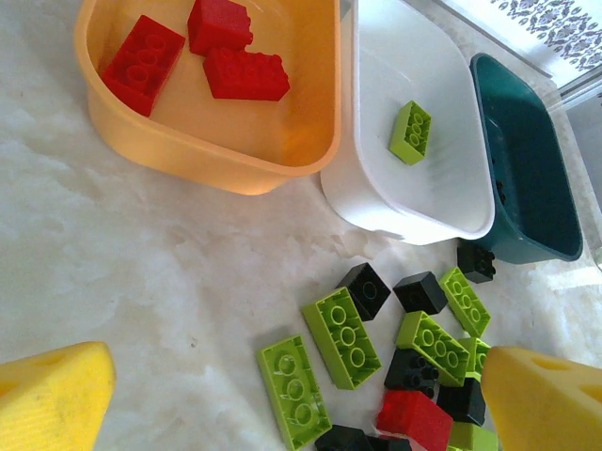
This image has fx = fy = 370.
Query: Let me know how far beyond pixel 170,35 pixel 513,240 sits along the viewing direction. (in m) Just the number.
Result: 0.098
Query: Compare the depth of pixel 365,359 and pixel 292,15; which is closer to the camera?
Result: pixel 365,359
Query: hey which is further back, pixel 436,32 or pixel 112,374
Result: pixel 436,32
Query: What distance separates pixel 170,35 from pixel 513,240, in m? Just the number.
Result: 0.347
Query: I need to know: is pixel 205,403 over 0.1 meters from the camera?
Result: yes
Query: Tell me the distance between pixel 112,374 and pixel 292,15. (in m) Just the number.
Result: 0.358
